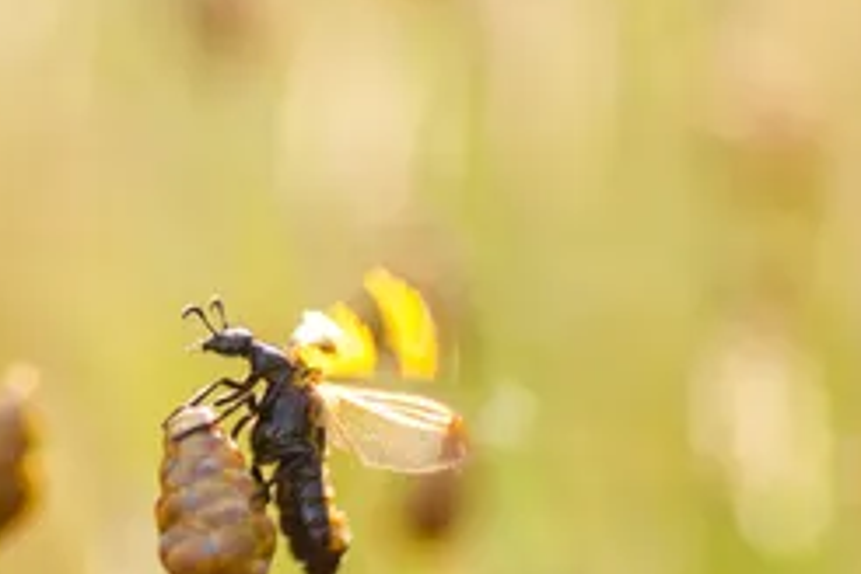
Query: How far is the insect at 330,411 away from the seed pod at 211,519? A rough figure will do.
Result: I'd say 4 cm.
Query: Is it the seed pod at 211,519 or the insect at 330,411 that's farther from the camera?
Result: The insect sits farther back.
